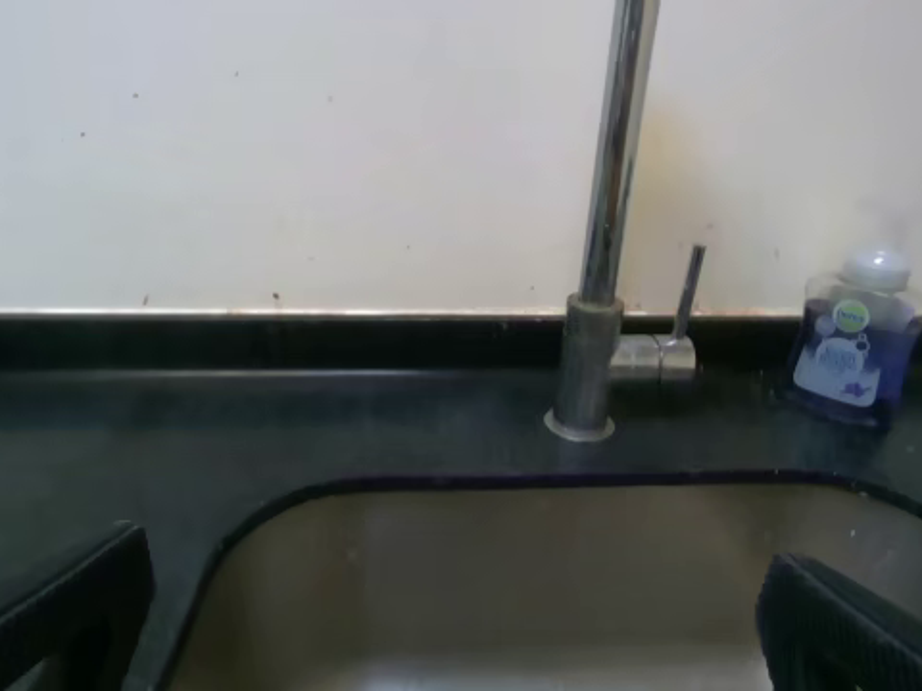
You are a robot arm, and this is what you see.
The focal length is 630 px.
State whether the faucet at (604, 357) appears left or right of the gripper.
right

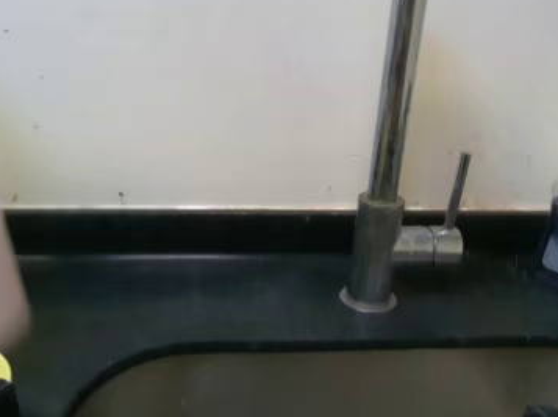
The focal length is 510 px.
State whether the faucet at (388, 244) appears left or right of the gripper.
right

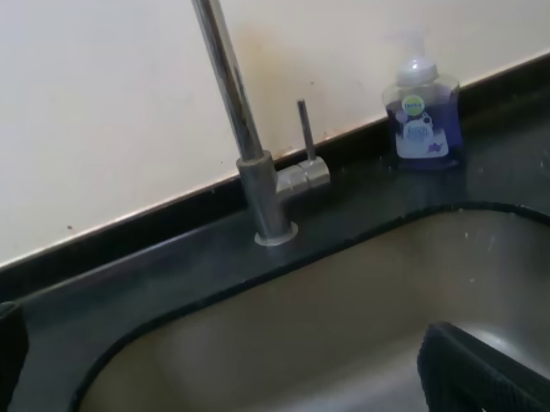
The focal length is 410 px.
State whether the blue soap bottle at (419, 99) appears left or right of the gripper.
right

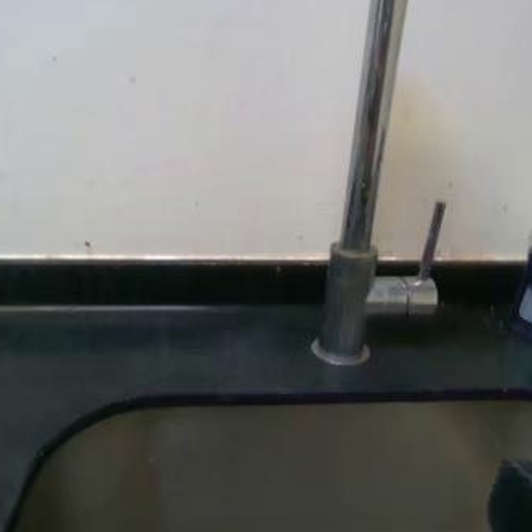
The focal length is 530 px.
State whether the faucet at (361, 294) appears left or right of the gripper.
right

